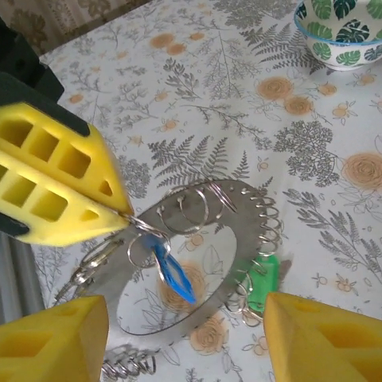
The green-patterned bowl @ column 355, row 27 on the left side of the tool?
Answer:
nope
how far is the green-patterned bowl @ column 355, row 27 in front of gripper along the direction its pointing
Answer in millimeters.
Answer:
348 mm
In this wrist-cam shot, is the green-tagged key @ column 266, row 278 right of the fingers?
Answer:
yep
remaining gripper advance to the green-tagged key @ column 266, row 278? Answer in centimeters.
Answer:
11.4 cm
